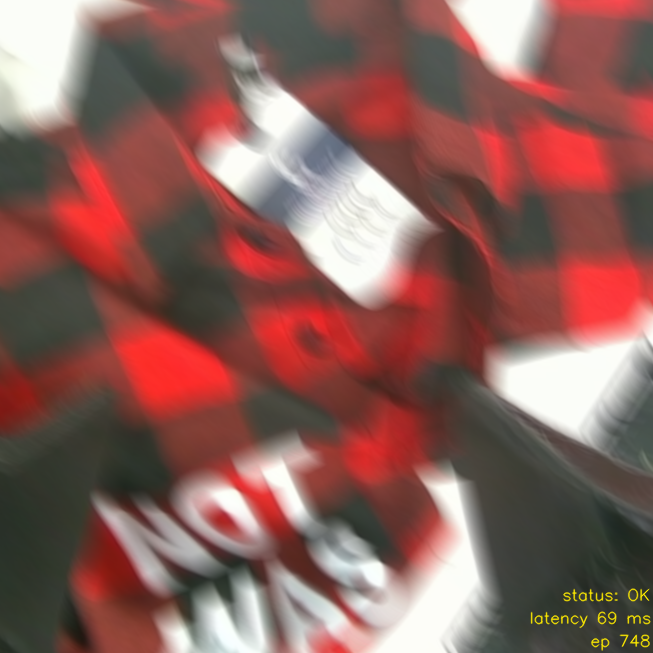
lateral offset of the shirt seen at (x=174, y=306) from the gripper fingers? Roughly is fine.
Left by 5cm
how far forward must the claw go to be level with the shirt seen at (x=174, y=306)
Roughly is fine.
9cm
